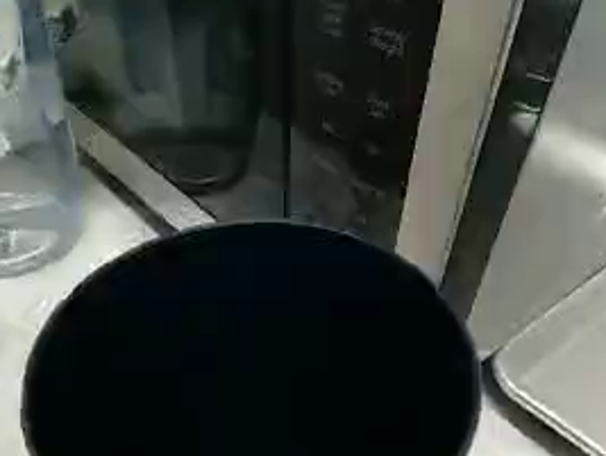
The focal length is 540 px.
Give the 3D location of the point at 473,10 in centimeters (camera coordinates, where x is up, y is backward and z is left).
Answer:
(5.2, -15.4, -4.2)

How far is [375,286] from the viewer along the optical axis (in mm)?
135

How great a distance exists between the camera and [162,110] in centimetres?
31.1

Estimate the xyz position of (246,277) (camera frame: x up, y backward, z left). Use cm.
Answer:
(-1.4, -14.7, 1.5)

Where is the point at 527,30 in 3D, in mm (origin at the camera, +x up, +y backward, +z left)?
(48, -154, -56)

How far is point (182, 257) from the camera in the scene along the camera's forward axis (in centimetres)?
13.7

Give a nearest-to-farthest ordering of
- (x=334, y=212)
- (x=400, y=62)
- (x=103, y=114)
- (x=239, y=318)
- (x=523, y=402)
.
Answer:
(x=239, y=318), (x=400, y=62), (x=334, y=212), (x=523, y=402), (x=103, y=114)

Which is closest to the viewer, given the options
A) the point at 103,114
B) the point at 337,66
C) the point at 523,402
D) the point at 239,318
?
the point at 239,318

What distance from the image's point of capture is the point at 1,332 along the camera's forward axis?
0.323 metres

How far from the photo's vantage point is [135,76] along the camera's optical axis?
32.2 centimetres

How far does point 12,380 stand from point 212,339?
0.678 ft

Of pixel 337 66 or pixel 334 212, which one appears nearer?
pixel 337 66

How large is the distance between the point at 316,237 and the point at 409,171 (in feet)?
0.198

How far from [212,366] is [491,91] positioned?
108 millimetres

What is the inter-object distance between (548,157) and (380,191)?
57mm

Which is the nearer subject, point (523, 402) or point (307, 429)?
point (307, 429)

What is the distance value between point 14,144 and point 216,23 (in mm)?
176

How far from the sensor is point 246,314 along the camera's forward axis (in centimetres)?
15.2

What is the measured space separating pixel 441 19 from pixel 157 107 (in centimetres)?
19.2

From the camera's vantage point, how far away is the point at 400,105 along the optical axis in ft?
0.596

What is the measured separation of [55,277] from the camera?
1.201 feet

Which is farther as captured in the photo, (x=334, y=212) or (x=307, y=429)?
(x=334, y=212)

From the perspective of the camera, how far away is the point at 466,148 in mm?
168
